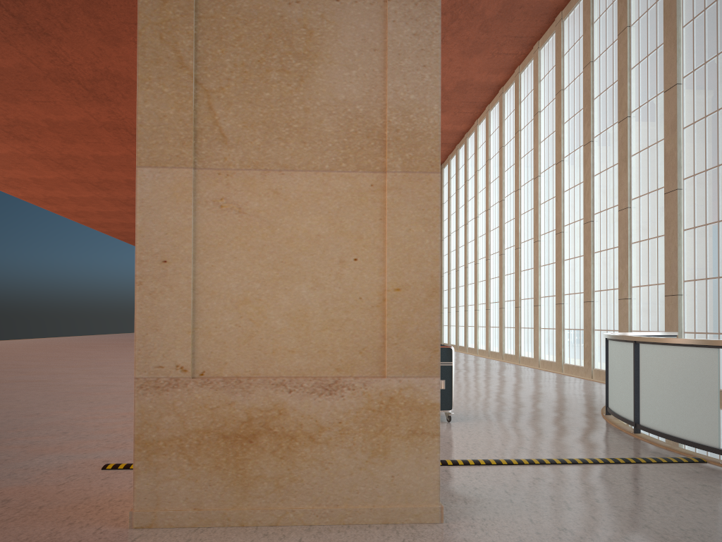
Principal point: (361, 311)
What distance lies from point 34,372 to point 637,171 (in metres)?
24.3

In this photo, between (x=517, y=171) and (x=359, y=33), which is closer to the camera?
(x=359, y=33)

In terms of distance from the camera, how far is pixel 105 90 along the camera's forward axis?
1635 inches

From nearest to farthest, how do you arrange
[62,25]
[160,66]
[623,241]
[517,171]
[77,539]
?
[77,539], [160,66], [623,241], [62,25], [517,171]

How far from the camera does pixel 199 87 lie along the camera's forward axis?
20.4 feet

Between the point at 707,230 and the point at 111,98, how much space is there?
38541 mm

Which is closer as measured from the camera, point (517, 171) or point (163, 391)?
point (163, 391)

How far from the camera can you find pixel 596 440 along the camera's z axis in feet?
35.1

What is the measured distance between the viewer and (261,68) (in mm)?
6255

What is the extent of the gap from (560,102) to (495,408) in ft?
70.6

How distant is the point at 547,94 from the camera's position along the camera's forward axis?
32925 mm

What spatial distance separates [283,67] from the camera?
20.6 feet

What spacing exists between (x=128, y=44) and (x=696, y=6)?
28271mm

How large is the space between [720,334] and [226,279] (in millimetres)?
17286

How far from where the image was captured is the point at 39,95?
4247 centimetres

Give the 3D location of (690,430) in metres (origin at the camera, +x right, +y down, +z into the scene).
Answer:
(5.04, 1.81, 9.54)

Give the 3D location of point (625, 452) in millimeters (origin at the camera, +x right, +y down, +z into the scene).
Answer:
(4090, 2179, 9665)

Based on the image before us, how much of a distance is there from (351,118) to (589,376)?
2376 centimetres

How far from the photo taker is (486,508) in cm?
674

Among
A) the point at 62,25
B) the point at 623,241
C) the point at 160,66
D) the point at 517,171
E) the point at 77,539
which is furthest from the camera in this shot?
the point at 517,171

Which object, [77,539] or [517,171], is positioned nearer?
[77,539]

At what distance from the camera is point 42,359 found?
32.6 meters

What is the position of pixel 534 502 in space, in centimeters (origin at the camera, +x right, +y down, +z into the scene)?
(195, 213, 699)
